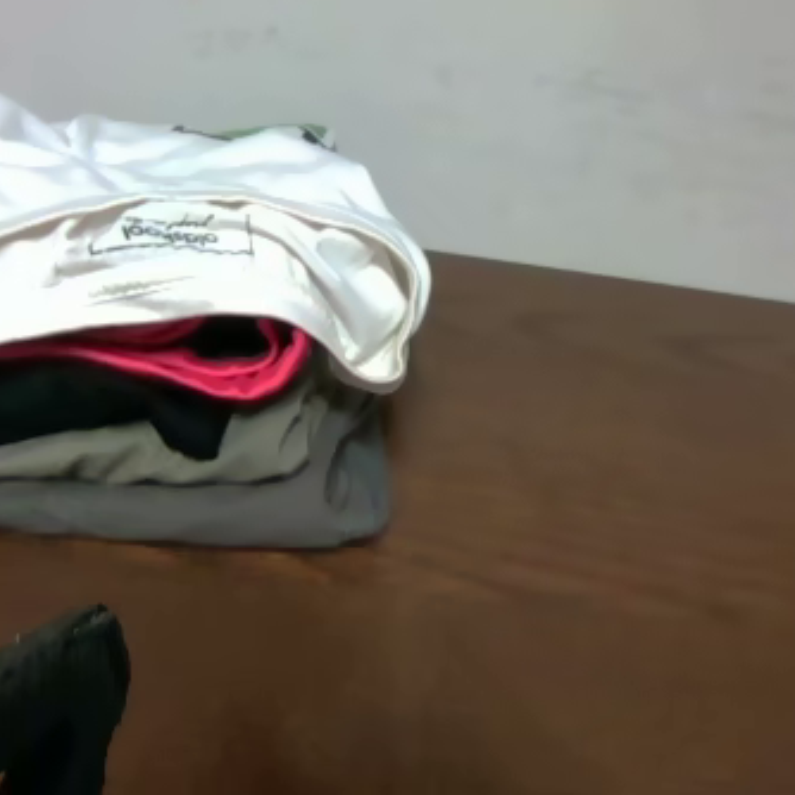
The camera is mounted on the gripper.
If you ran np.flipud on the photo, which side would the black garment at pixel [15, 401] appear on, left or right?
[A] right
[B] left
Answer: B
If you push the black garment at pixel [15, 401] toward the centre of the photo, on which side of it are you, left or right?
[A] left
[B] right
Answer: A
